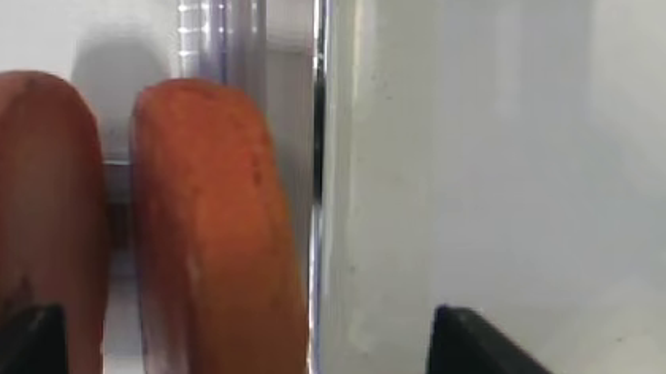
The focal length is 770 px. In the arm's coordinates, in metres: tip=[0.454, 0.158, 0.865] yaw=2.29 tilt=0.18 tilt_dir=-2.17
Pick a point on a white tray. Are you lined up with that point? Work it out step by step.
White tray: pixel (330, 209)
Spot straight below the gripper: (249, 338)
Error right in the image ≈ 0.019 m
Error up in the image ≈ -0.003 m
Image right, in the arm's axes = (cos(yaw), sin(yaw)) = (cos(2.29), sin(2.29)) = (-0.659, 0.752)
Image up, in the arm's axes = (-sin(yaw), cos(yaw)) = (-0.752, -0.659)
Move = error right * image right + error up * image up = 0.019 * (-0.659, 0.752) + (-0.003) * (-0.752, -0.659) = (-0.010, 0.016) m
New position = tip + move = (0.454, 0.158) + (-0.010, 0.016) = (0.444, 0.174) m
Distance to move = sqrt((-0.010)^2 + 0.016^2) = 0.019 m
Lined up (within 0.02 m)? 0.019 < 0.02, so yes
